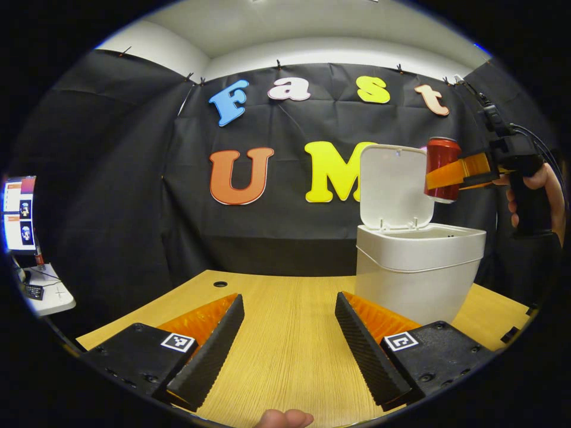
Q1. Need the farther of the wooden table at (283, 333) and the spot at pixel (146, 224) from the camera.
A1. the spot at pixel (146, 224)

Q2. From the camera's point of view, is the spot at pixel (200, 139) or the bin at (417, 270) farther away?
A2. the spot at pixel (200, 139)

Q3. distance camera the spot at pixel (169, 124)
[centimeters]
A3. 76.8 centimetres

Q4. Depth of the spot at pixel (348, 128) from the viewer? [centimeters]
A4. 74.8 centimetres

Q5. Can you tell how far the spot at pixel (286, 99) is from the camera? [centimeters]
A5. 79.2 centimetres

Q6. Depth to the spot at pixel (252, 220), please. [centimeters]
A6. 79.5 centimetres

